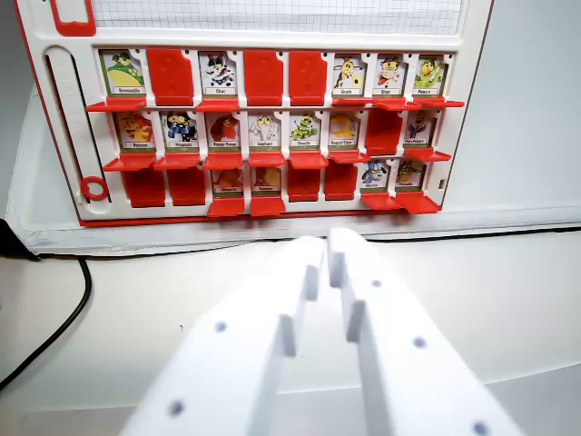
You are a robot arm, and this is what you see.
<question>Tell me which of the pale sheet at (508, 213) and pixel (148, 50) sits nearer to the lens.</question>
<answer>pixel (148, 50)</answer>
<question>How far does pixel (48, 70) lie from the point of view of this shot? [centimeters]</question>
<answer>20.9</answer>
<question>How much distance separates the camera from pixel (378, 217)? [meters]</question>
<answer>0.291</answer>
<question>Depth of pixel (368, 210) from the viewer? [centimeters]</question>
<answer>28.8</answer>
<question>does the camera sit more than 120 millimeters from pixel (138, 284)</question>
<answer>yes</answer>
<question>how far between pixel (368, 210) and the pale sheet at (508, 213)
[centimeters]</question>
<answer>14.6</answer>
